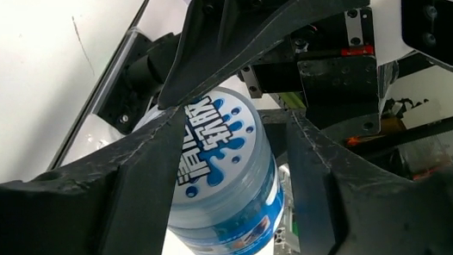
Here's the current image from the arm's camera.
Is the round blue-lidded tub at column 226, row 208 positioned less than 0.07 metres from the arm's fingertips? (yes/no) yes
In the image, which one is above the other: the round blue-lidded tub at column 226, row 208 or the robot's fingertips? the robot's fingertips
